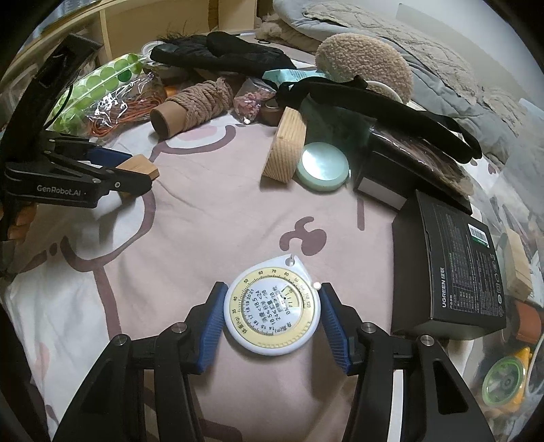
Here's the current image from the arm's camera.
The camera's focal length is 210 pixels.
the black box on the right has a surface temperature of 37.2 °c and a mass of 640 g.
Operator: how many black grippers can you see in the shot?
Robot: two
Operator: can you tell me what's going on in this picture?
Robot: a black gripper holds a round white object over a pinkish patterned sheet, with another gripper at the left and a jumble of items piled along the back and right.
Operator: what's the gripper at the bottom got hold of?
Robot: a round white thing with a dial-like face
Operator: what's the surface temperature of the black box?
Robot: the black box's surface temperature is 37.2 °c.
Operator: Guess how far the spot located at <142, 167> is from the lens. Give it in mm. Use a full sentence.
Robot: Judging by eye, the spot located at <142, 167> is 148 mm from the camera.
